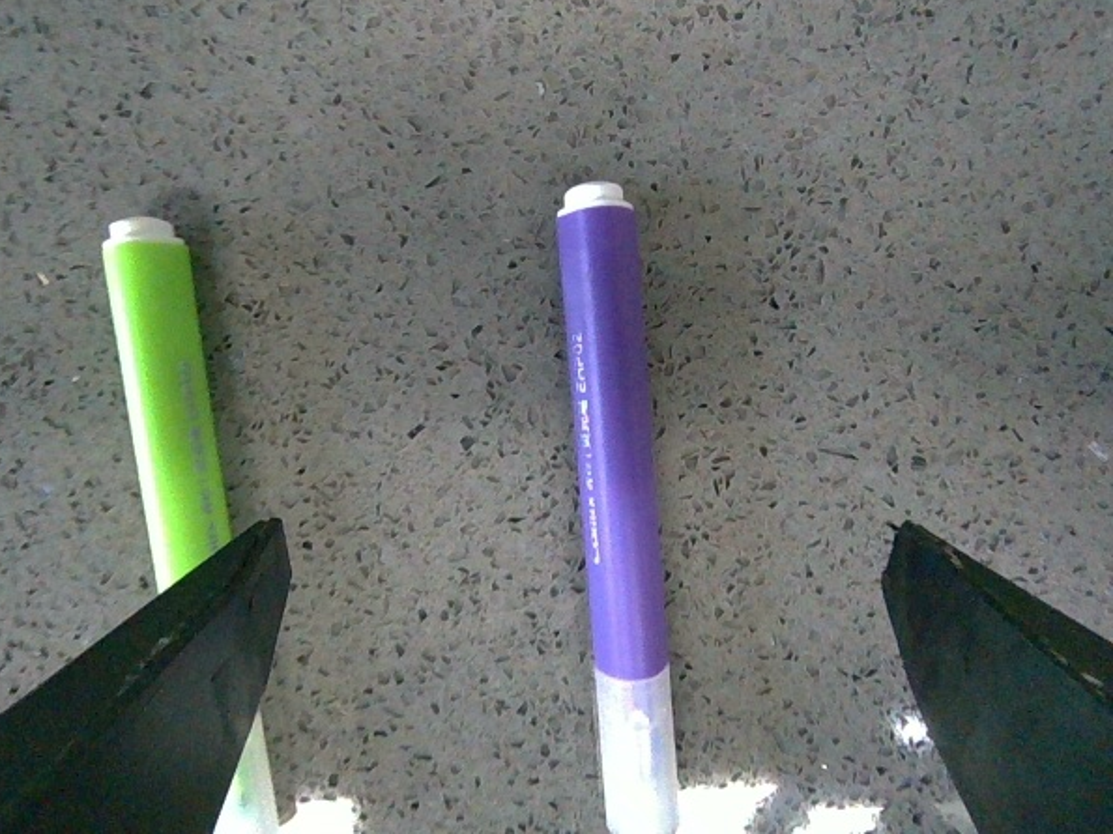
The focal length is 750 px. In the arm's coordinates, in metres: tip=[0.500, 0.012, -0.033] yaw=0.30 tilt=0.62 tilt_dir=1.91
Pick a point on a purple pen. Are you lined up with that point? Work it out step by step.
Purple pen: pixel (595, 225)
Spot straight below the gripper: (561, 525)
Error right in the image ≈ 0.005 m
Error up in the image ≈ 0.057 m
Image right, in the arm's axes = (cos(yaw), sin(yaw)) = (cos(0.30), sin(0.30)) = (0.955, 0.296)
Image up, in the arm's axes = (-sin(yaw), cos(yaw)) = (-0.296, 0.955)
Move = error right · image right + error up · image up = 0.005 · (0.955, 0.296) + 0.057 · (-0.296, 0.955) = (-0.012, 0.056) m
Target = tip + move = (0.500, 0.012) + (-0.012, 0.056) = (0.488, 0.068) m
Length of the move = √((-0.012)² + 0.056²) = 0.057 m
Lined up (within 0.02 m)? 0.057 ≥ 0.02, so no
